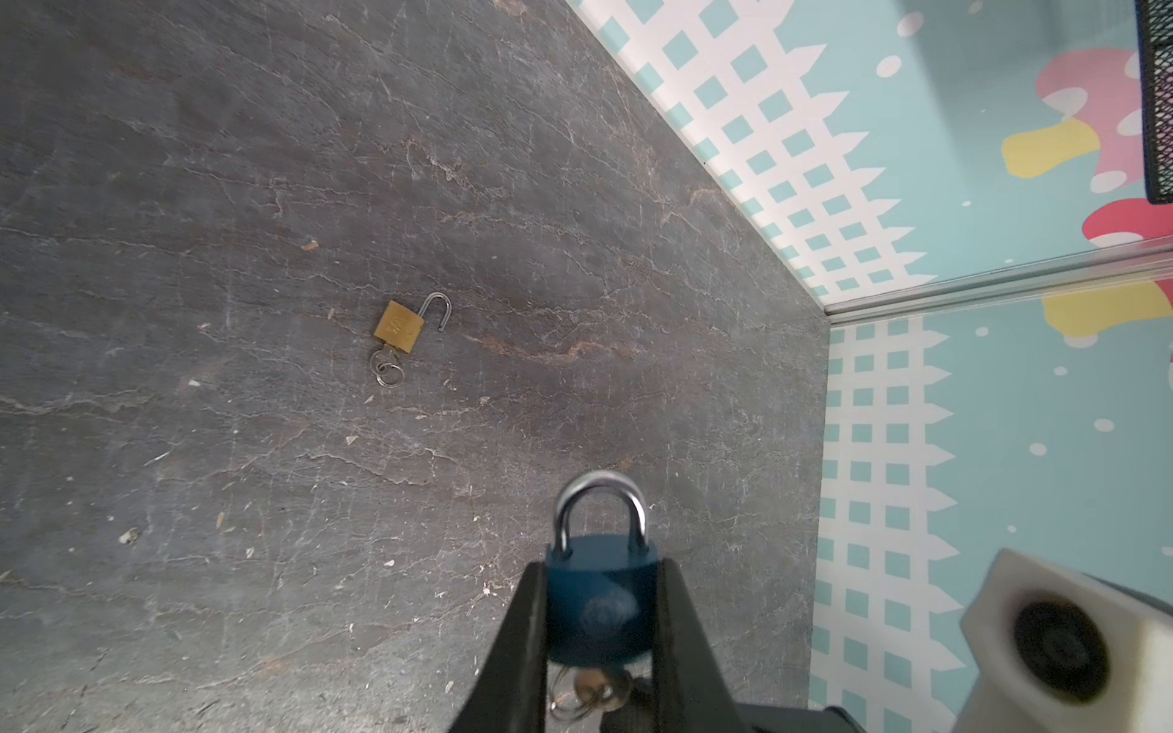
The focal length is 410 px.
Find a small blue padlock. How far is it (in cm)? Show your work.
Pixel: (600, 568)
Edge pixels: (547, 568), (656, 568)
Span in pixels = 656 - 547 = 109 px
Actual span: about 2.3 cm
Distance from the camera = focal length * actual span / span in pixels = 410 * 2.3 / 109 = 8.7 cm
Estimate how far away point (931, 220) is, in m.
0.57
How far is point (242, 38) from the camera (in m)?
0.24
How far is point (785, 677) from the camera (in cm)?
52.3
